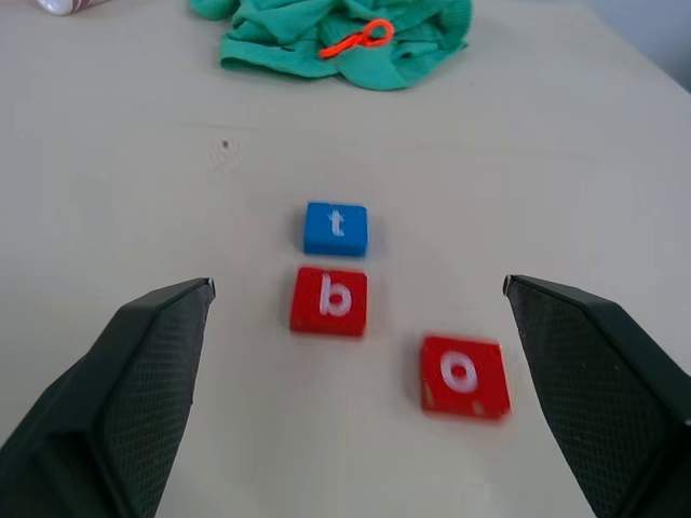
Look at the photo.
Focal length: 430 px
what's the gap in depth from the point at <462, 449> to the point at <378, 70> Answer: 181 millimetres
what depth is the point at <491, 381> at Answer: 164 millimetres
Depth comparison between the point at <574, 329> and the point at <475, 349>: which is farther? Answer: the point at <475, 349>
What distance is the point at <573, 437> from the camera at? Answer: 75 millimetres
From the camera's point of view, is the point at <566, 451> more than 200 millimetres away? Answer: nope
